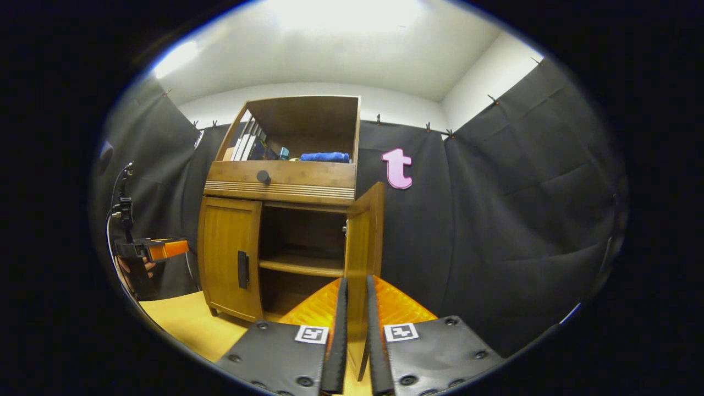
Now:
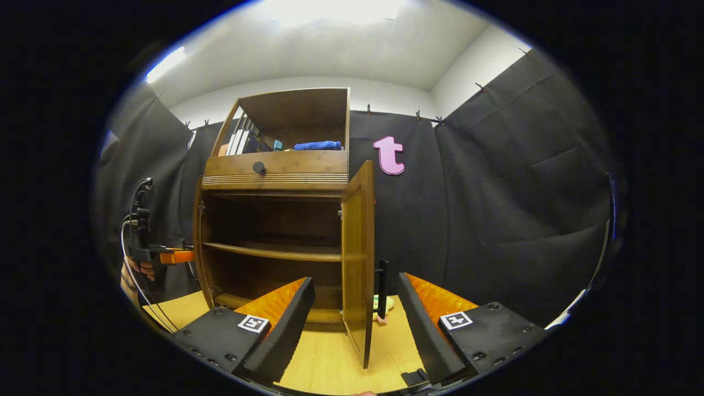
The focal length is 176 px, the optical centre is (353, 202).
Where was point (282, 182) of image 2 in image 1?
[287, 193]
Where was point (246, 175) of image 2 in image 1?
[250, 183]
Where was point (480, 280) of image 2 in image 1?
[481, 297]
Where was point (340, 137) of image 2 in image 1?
[348, 149]
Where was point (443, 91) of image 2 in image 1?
[454, 102]
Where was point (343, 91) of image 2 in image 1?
[354, 100]
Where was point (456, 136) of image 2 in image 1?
[466, 150]
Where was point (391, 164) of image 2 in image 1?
[399, 178]
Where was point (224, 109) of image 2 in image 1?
[232, 110]
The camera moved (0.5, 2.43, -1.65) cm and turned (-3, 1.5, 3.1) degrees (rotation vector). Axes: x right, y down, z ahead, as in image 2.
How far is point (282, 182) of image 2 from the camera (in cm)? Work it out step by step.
In image 1: (287, 193)
Lens distortion: small
Corrected for the turn = (287, 193) rotated by (3, -1.5, -3.1) degrees = (281, 187)
Shift in y = 187 - 182 = 5 px, too small to triangulate
Depth by eye ≈ 46.7 cm
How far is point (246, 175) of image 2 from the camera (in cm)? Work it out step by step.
In image 1: (250, 183)
Lens distortion: too large to triangulate
Depth by eye ≈ 46.2 cm
